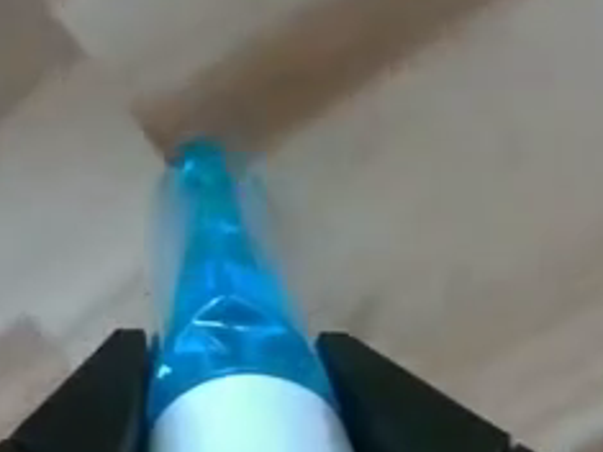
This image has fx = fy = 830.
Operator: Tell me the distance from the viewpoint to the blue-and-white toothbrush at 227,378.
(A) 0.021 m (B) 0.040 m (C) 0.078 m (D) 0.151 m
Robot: C
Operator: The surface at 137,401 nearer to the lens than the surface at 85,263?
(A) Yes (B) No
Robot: A
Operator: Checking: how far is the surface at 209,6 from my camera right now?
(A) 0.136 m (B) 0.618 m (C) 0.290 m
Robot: A
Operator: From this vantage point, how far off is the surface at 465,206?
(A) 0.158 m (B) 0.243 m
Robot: A
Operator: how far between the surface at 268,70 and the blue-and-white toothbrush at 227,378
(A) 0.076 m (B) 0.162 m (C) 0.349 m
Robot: A
